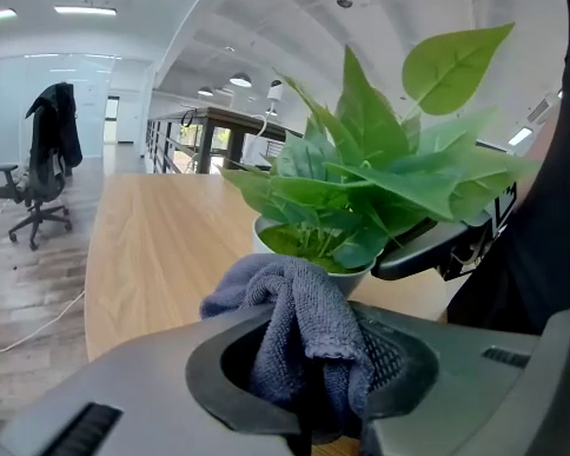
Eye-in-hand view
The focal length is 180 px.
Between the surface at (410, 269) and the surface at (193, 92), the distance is 24.2 ft.
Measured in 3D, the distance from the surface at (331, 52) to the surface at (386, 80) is 5.9 ft.
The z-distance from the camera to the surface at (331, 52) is 10.1 ft.
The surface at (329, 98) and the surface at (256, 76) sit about 8.7 ft from each other.
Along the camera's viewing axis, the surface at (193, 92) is 15.9 ft out.
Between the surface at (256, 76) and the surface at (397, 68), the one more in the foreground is the surface at (397, 68).
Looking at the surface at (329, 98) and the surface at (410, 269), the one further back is the surface at (329, 98).
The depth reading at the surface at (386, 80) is 11.5 ft.
